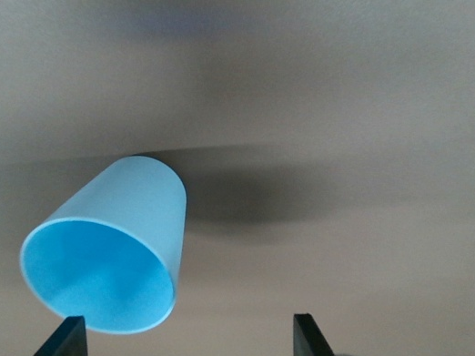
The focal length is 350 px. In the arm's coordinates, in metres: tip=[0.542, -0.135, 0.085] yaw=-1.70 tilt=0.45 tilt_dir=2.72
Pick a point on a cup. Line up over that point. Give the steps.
Cup: at (101, 259)
Going straight down, the gripper lands at: (215, 209)
Gap right in the picture ≈ -0.067 m
Gap up in the picture ≈ -0.018 m
Picture right, in the arm's axes = (cos(yaw), sin(yaw)) = (cos(-1.70), sin(-1.70)) = (-0.129, -0.992)
Picture up, in the arm's axes = (-sin(yaw), cos(yaw)) = (0.992, -0.129)
Move = gap right * picture right + gap up * picture up = -0.067 * (-0.129, -0.992) + (-0.018) * (0.992, -0.129) = (-0.009, 0.069) m
Target = tip + move = (0.542, -0.135) + (-0.009, 0.069) = (0.533, -0.066) m
Length of the move = sqrt((-0.009)^2 + 0.069^2) = 0.070 m
Lined up before the move (within 0.02 m)? 0.070 >= 0.02, so no
